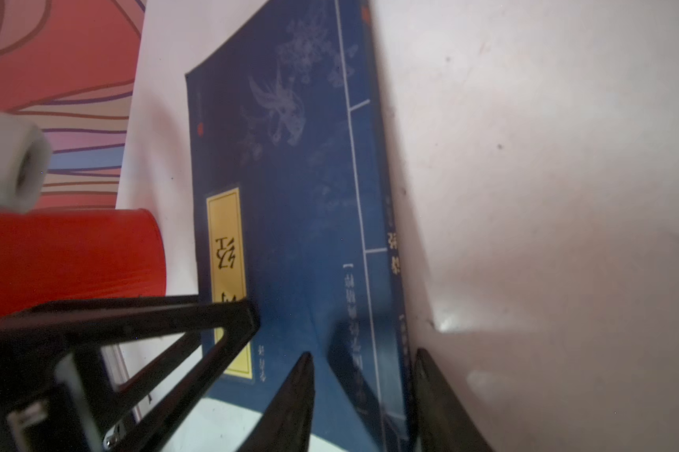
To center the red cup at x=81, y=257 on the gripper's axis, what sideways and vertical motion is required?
left: 207mm and down: 23mm

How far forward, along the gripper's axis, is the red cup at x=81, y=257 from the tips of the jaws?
93mm

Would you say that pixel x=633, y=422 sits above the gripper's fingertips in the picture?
no

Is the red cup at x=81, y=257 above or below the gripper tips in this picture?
above

